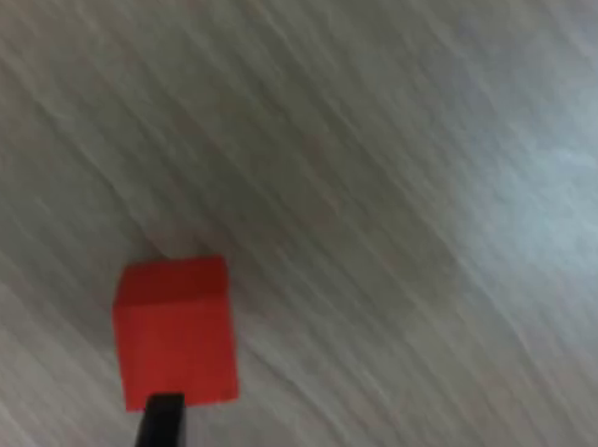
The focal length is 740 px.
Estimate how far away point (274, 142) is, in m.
0.181
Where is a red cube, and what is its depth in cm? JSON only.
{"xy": [171, 307], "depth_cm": 16.3}
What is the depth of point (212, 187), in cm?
18.3
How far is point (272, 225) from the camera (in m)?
0.186
